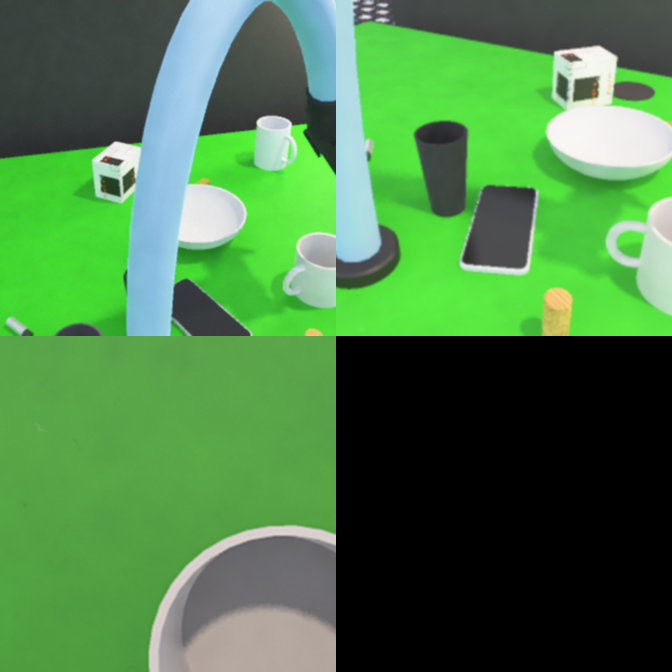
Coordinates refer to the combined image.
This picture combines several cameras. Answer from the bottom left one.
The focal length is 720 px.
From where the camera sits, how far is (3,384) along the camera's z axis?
0.338 meters

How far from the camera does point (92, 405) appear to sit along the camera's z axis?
1.091 ft

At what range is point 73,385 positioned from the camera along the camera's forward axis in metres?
0.334

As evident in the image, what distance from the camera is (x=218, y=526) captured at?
1.062 ft

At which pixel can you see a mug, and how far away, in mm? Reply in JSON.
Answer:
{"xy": [280, 646], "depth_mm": 315}

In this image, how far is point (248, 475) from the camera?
323mm

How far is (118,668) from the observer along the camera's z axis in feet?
1.070
